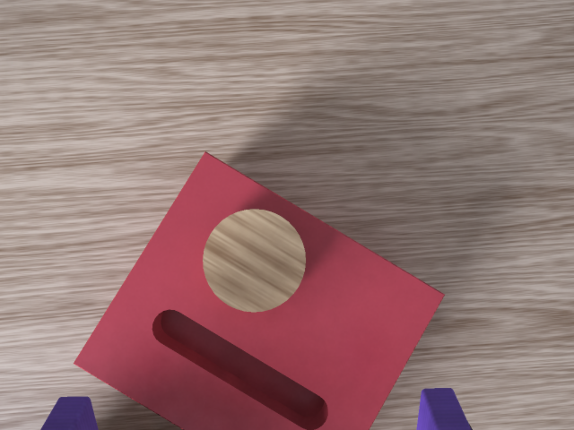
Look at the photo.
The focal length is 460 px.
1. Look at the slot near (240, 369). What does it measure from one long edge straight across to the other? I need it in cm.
1.3
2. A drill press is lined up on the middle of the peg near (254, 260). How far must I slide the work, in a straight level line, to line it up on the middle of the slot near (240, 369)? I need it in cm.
4.2
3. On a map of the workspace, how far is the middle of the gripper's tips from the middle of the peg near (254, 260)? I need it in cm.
4.4
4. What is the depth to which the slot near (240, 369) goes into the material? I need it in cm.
1.4
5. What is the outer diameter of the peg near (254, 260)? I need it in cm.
3.7
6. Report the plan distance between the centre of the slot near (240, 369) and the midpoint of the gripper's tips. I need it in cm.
0.8
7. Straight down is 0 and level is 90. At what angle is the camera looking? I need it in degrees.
4
